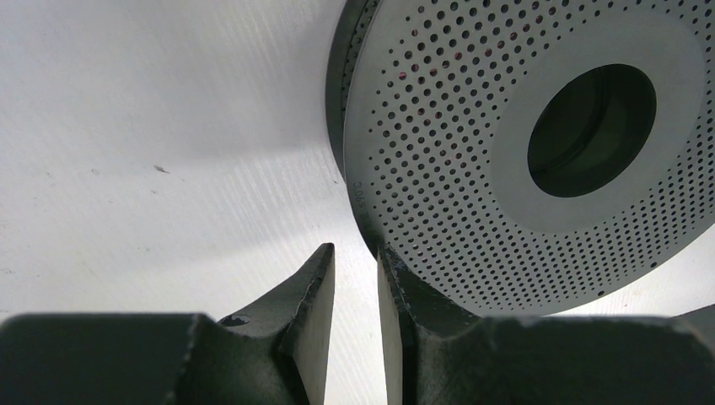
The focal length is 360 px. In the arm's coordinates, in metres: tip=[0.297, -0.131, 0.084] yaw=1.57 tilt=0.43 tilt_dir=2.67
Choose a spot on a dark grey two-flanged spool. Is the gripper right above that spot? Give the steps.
Dark grey two-flanged spool: at (522, 251)
Where the gripper would land: (338, 190)
Error right in the picture ≈ 0.081 m
Error up in the picture ≈ -0.010 m
Picture right, in the arm's axes = (cos(yaw), sin(yaw)) = (cos(1.57), sin(1.57)) = (0.001, 1.000)
Picture up, in the arm's axes = (-sin(yaw), cos(yaw)) = (-1.000, 0.001)
Move = error right × picture right + error up × picture up = 0.081 × (0.001, 1.000) + (-0.010) × (-1.000, 0.001) = (0.010, 0.081) m
Target = tip + move = (0.297, -0.131) + (0.010, 0.081) = (0.307, -0.050) m
Distance to move = √(0.010² + 0.081²) = 0.082 m
Lined up (within 0.02 m)? 0.082 ≥ 0.02, so no
